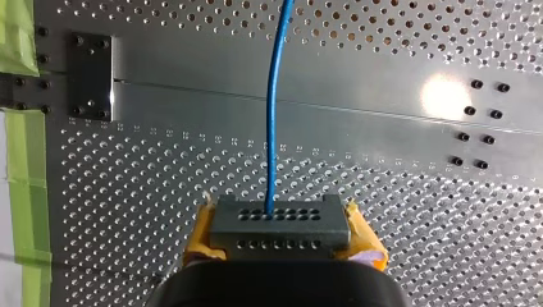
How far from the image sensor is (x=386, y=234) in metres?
0.490

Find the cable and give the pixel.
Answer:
[272, 128]

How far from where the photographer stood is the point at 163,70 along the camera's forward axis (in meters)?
0.451

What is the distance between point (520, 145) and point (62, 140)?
0.550 m

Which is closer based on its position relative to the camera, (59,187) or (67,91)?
(67,91)

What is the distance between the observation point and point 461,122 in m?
0.448

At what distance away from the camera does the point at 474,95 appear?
43.9 centimetres

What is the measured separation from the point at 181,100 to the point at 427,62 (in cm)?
28.5

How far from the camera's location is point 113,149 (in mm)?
479

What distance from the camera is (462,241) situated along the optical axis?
1.598 feet

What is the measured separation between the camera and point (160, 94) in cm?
45.8

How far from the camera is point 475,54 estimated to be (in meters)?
0.431

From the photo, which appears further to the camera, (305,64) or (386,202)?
(386,202)

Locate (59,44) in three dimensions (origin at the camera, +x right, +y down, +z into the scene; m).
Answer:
(-0.247, -0.139, 0.448)

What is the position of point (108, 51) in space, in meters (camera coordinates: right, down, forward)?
(-0.189, -0.129, 0.443)

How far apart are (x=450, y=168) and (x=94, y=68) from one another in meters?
0.435

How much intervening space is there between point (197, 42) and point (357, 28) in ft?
0.591
